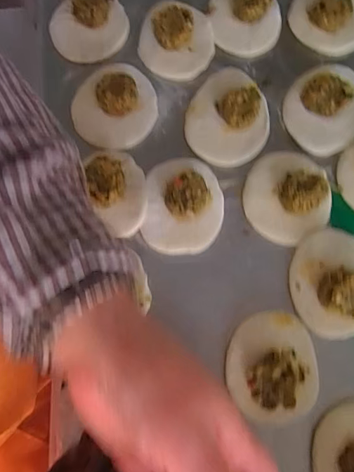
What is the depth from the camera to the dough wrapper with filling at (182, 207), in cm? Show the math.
Edge pixels: (182, 158), (182, 255)
Real size parallel to the image plane ≈ 9.1 cm
Size in the image = 255 - 158 = 97 px
Focal length ≈ 400 px
Distance = focal length * real size / size in the image = 400 * 9.1 / 97 = 37.5 cm
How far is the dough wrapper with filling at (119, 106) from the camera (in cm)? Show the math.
Edge pixels: (70, 109), (158, 109)
Real size parallel to the image plane ≈ 8.8 cm
Size in the image = 158 - 70 = 88 px
Distance = focal length * real size / size in the image = 400 * 8.8 / 88 = 40.0 cm
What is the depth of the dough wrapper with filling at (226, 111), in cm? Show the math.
Edge pixels: (228, 67), (228, 168)
Real size parallel to the image plane ≈ 10.1 cm
Size in the image = 168 - 67 = 101 px
Distance = focal length * real size / size in the image = 400 * 10.1 / 101 = 40.0 cm
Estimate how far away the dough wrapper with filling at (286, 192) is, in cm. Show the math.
Edge pixels: (286, 151), (286, 246)
Real size parallel to the image plane ≈ 9.0 cm
Size in the image = 246 - 151 = 95 px
Distance = focal length * real size / size in the image = 400 * 9.0 / 95 = 37.9 cm
